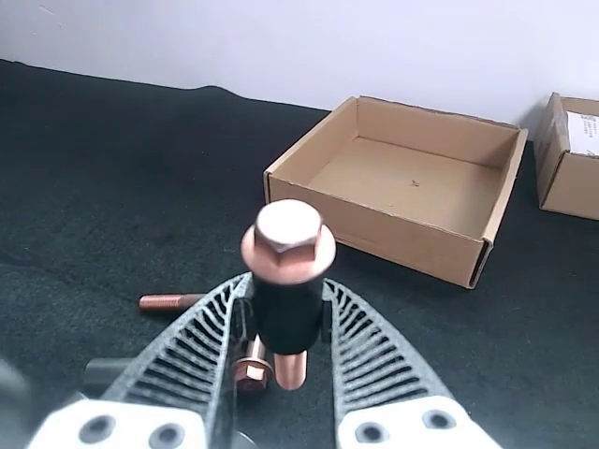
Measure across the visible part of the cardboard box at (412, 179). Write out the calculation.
Physical size ~ 16.0 cm
Endpoints: (298, 140), (503, 211)
Size in pixels = sqrt((503 - 298)**2 + (211 - 140)**2) = 217 px
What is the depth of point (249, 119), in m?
0.467
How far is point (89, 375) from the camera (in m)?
0.216
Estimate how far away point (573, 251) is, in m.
0.298
